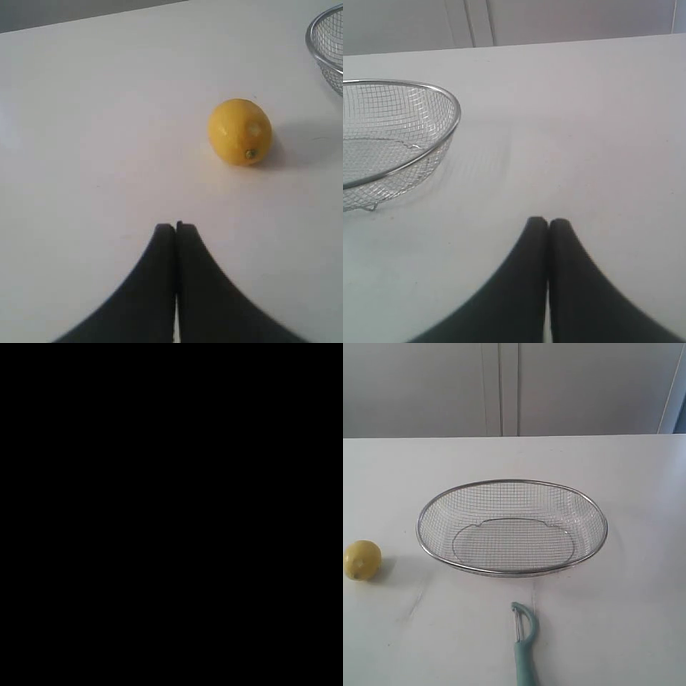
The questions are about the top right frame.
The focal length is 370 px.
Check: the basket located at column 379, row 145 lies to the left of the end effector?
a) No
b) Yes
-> b)
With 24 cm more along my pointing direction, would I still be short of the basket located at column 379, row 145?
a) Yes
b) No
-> a)
